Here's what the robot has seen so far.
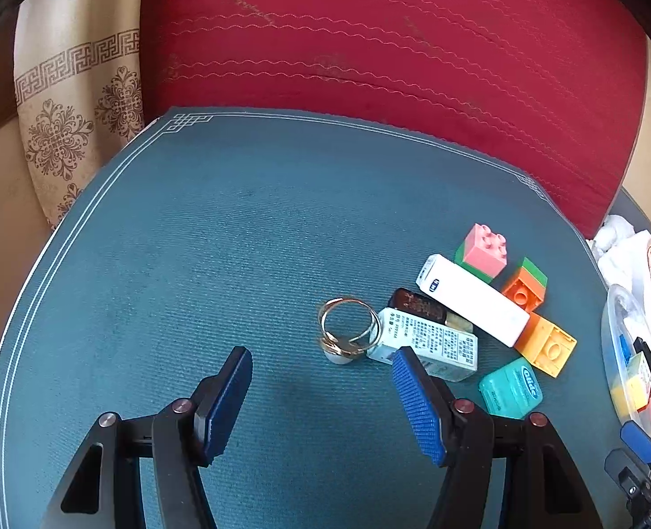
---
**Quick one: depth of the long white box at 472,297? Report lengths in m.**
approximately 0.147 metres

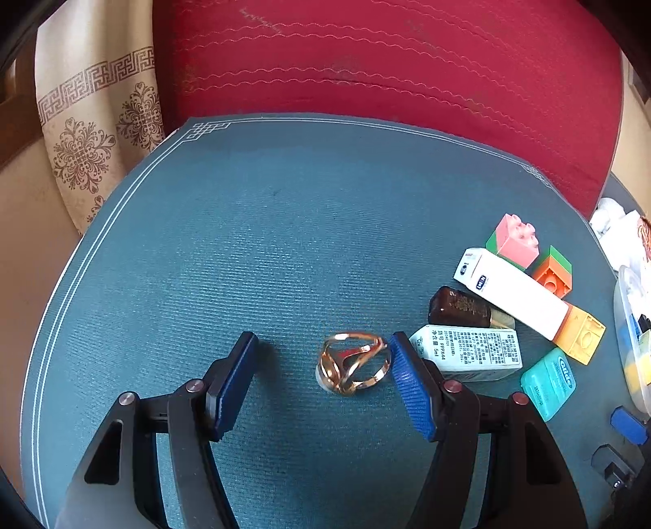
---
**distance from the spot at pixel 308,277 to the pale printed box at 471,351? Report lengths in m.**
approximately 0.104 metres

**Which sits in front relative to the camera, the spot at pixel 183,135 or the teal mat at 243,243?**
the teal mat at 243,243

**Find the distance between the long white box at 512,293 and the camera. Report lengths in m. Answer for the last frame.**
approximately 0.110 metres

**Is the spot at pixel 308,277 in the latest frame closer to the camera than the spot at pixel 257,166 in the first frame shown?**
yep

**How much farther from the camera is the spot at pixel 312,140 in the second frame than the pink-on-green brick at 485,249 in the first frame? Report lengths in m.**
0.113 metres

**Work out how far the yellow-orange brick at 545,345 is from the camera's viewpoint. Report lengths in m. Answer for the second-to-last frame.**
approximately 0.138 metres

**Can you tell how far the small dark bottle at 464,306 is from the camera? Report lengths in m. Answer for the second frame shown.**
approximately 0.125 metres

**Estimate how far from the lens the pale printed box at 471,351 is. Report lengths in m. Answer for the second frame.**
approximately 0.104 metres

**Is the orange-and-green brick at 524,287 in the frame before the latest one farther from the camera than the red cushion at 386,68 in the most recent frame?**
nope

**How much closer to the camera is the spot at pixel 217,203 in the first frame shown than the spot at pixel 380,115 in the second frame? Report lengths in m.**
0.206 metres

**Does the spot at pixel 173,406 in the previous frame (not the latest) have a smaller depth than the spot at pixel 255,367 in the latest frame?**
yep

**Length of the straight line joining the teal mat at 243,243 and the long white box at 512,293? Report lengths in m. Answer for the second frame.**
approximately 0.176 metres

